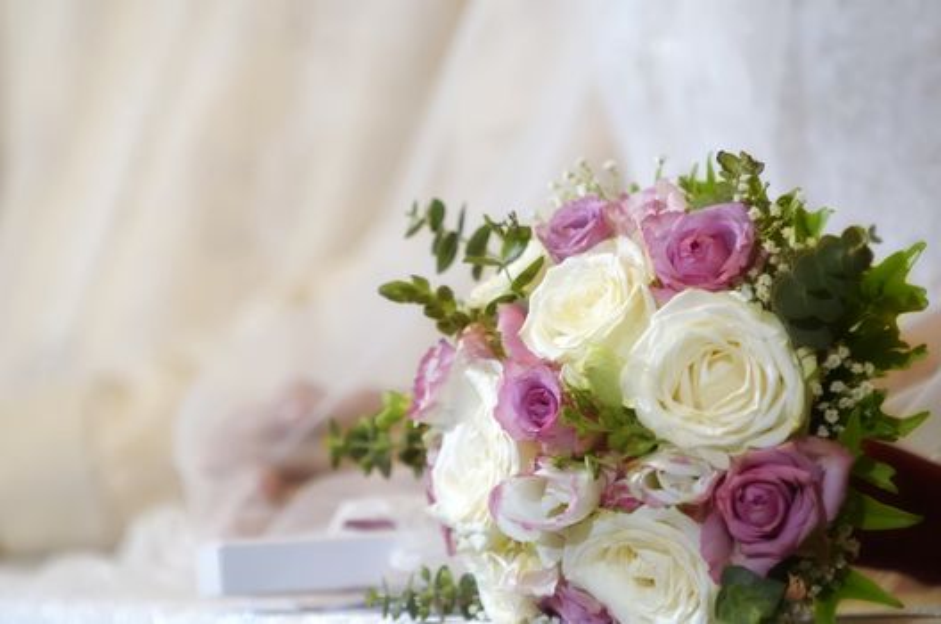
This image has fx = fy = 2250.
The depth of the pink rose @ <774, 503> is 84.3 cm.
The depth of the sprig of greenery @ <473, 255> is 99.9 cm.
The depth of the white rose @ <715, 375> is 85.7 cm.
The depth of the point at <890, 428> is 87.1 cm.
